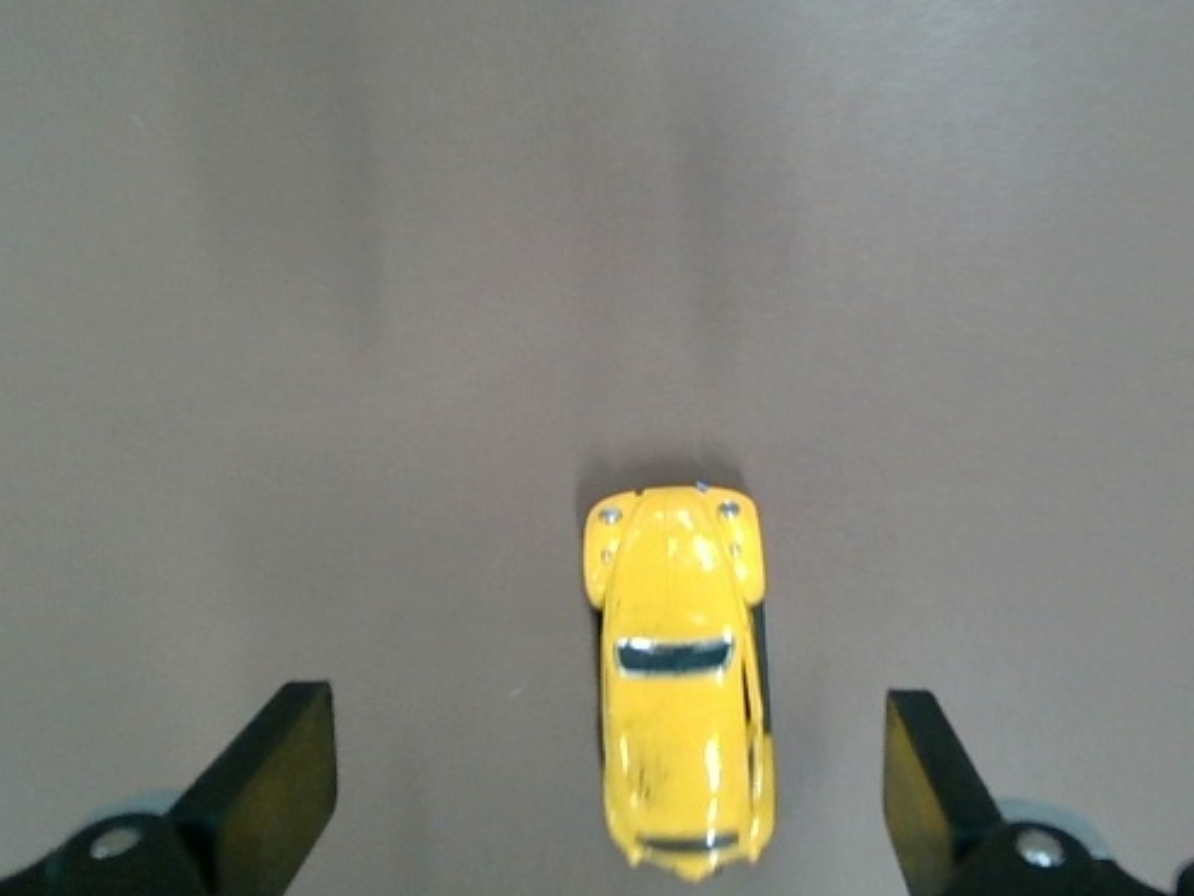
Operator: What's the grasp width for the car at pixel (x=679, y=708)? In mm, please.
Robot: 41 millimeters
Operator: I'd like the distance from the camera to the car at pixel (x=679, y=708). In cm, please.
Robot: 22.7 centimeters
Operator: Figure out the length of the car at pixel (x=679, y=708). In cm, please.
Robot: 9.9 centimeters
